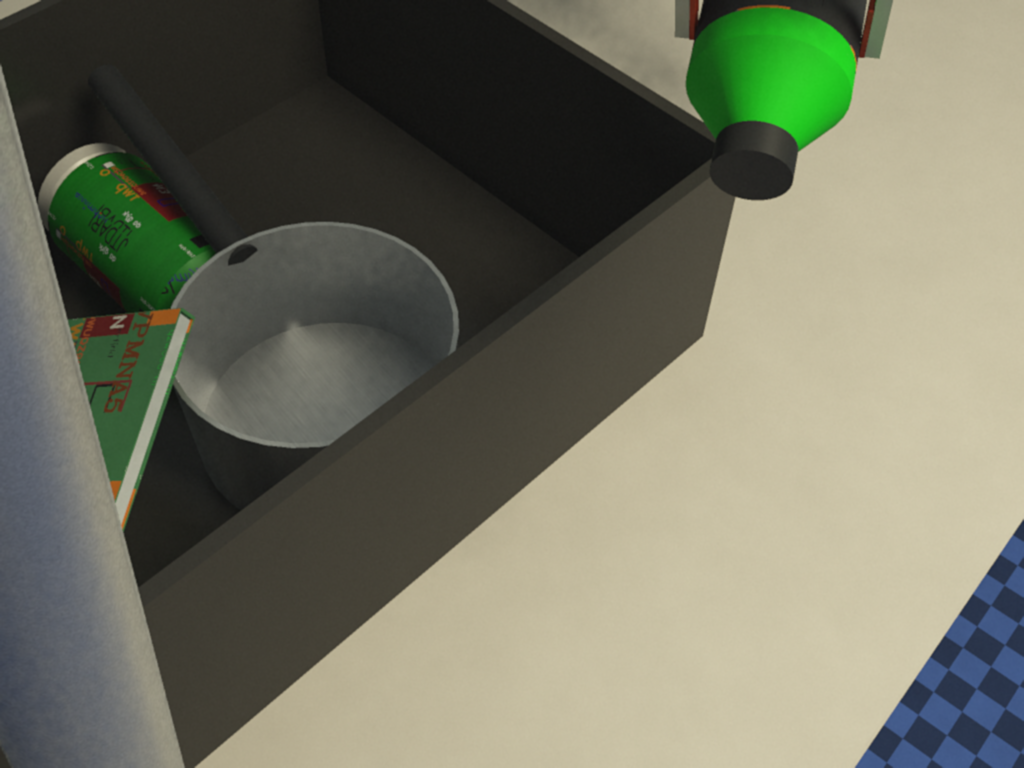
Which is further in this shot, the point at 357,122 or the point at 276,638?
the point at 357,122

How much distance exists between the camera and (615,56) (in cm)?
100.8

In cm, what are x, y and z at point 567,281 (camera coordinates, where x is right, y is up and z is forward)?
(2.9, 5.4, 62.3)

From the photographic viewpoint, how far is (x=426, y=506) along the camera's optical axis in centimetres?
65.6

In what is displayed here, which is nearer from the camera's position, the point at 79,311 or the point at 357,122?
the point at 79,311

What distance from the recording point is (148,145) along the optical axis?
2.490 feet

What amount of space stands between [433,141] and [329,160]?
0.081 meters

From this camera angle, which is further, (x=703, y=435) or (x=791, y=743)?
(x=703, y=435)

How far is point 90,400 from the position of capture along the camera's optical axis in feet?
2.127

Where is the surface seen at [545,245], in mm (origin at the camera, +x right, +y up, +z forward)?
(24, 101, 869)

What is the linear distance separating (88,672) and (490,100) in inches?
25.11

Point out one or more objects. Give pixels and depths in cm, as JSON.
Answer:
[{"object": "bottle", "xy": [771, 84], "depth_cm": 42.0}]

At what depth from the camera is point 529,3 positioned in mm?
1050

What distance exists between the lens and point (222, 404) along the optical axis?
0.769 m

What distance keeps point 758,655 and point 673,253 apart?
0.237 metres

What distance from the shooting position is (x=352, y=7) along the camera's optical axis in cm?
89.2

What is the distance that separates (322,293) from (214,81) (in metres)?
0.220

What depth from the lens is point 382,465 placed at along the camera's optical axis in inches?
23.19
